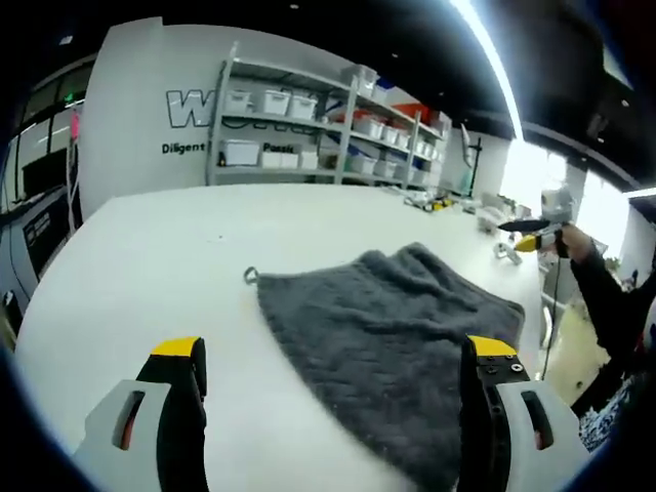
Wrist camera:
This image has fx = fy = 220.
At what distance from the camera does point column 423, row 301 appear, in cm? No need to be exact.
30 cm

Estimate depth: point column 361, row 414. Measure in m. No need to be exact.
0.14 m

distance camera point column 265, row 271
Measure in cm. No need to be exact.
35 cm

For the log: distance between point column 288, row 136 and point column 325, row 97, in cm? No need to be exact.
82 cm

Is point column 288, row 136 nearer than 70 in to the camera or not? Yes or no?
No

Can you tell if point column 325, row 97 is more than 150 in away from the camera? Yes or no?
No

